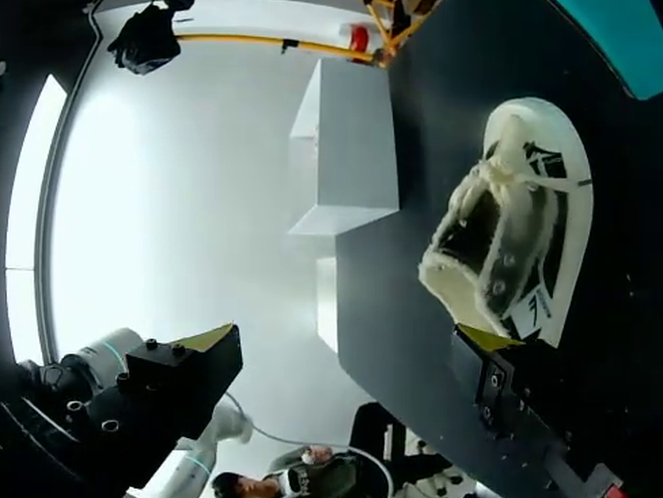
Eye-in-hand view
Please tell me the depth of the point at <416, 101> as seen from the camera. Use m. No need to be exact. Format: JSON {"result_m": 0.4}
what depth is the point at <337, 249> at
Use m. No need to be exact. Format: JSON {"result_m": 0.8}
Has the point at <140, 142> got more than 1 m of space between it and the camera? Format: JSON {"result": true}
